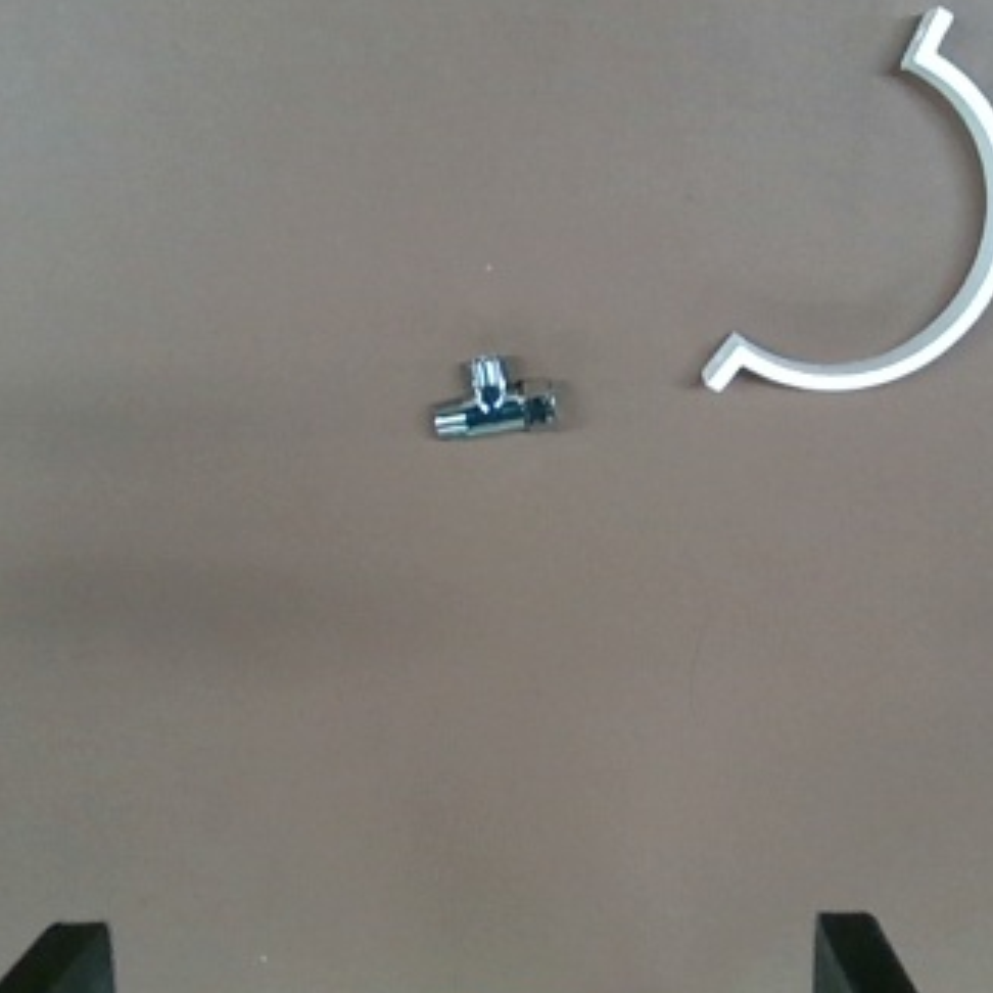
Operator here: in the gripper camera, should I jog up or down to aim at the white curved C-shaped plastic handle seen at [737, 357]? Use a full sentence.
In my own camera frame, to point at the white curved C-shaped plastic handle seen at [737, 357] I have to go up.
86 cm forward along the gripper axis — would that still leave it short of the white curved C-shaped plastic handle seen at [737, 357]? Return a boolean.
False
left/right distance from the fingertips to the white curved C-shaped plastic handle seen at [737, 357]
Use centimeters. Use a full sentence.
Relative to the jaws, the side-to-side position of the white curved C-shaped plastic handle seen at [737, 357] is 10.0 cm right.
